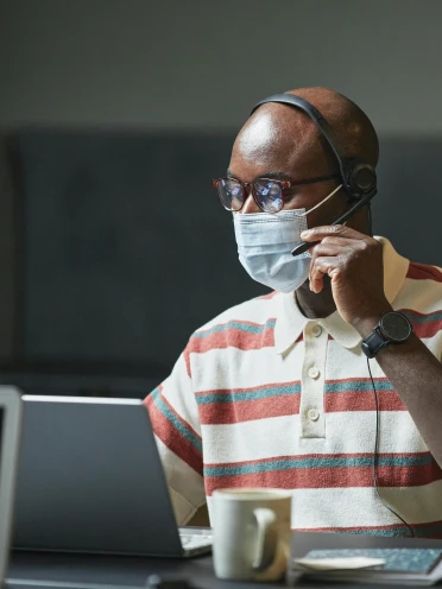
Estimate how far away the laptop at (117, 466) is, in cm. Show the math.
Endpoints: (12, 531), (210, 531)
True span ~ 25.2 cm
Apparent span = 210 - 12 = 198 px
Focal length ~ 3980 px
Distance = focal length * true span / apparent span = 3980 * 25.2 / 198 = 506.5 cm
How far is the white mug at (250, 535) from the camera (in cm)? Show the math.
Endpoints: (250, 488), (250, 581)
True span ~ 11.5 cm
Apparent span = 581 - 488 = 93 px
Distance = focal length * true span / apparent span = 3980 * 11.5 / 93 = 492.2 cm
